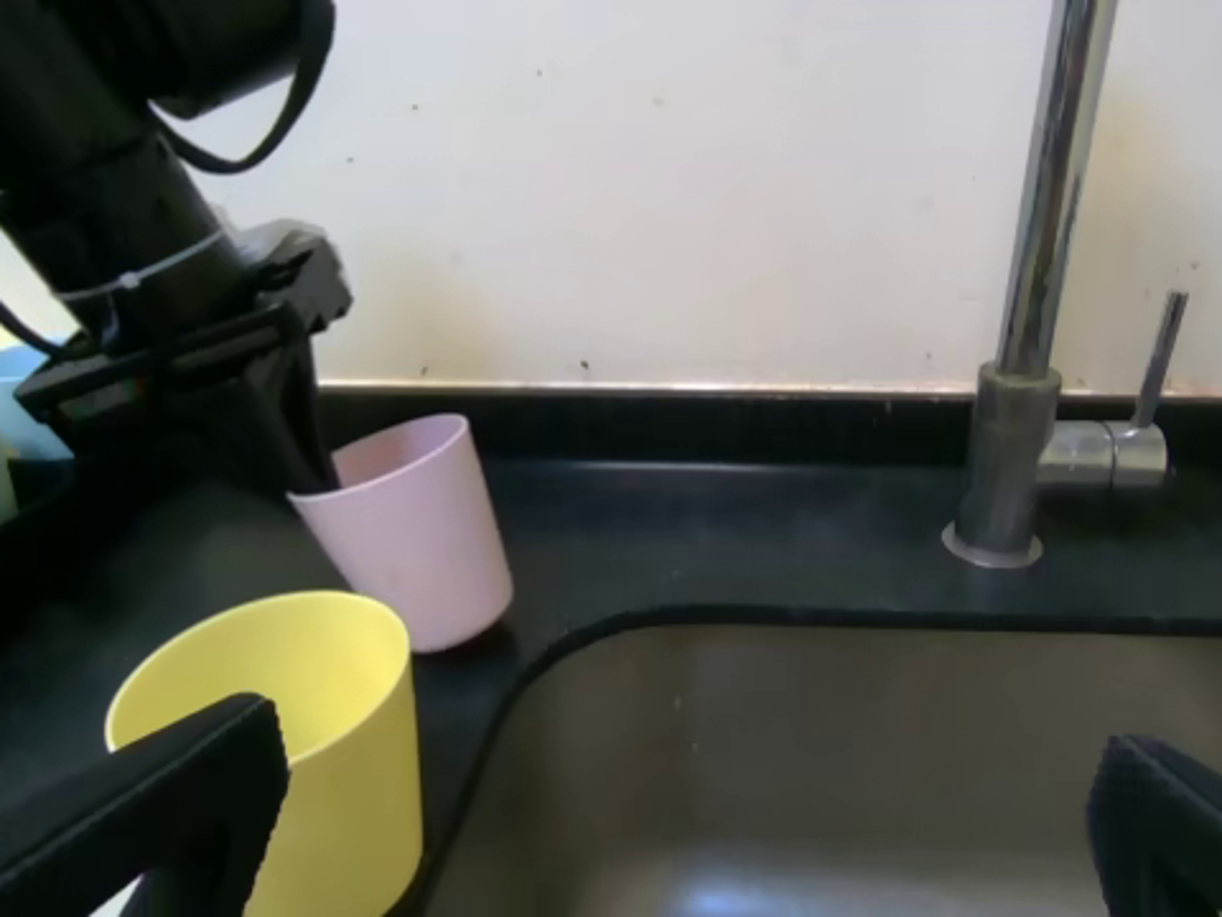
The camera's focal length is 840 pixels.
Based on the photo, the length of the pink cup at (x=403, y=526) is estimated at 9 centimeters.
Edge to edge, the pink cup at (x=403, y=526) spans 6 centimeters.
Seen from the camera, the pink cup at (x=403, y=526) lies at a depth of 31 centimeters.
